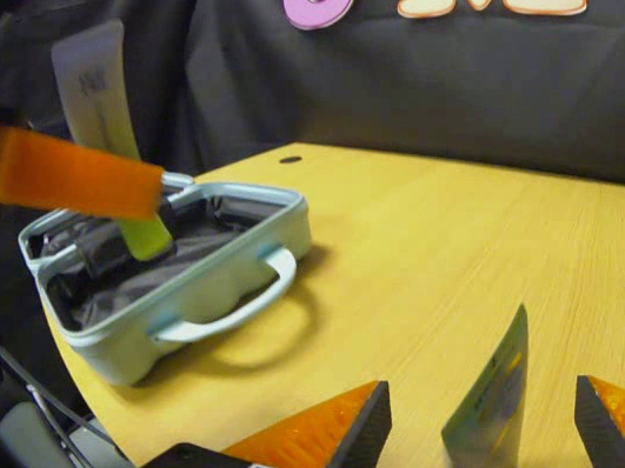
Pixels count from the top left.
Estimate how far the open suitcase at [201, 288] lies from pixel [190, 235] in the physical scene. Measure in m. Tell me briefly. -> Around 0.231 metres, point to point.
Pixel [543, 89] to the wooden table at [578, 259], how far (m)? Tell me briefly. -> Around 0.393 metres, point to point.
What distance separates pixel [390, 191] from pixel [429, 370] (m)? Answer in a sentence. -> I get 0.401 metres.
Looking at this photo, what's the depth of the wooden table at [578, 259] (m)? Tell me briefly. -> Somewhere near 0.333 metres.
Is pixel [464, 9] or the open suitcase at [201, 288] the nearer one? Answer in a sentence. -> It looks like the open suitcase at [201, 288] is nearer.
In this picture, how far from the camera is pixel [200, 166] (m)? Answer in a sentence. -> It's about 1.165 metres away.
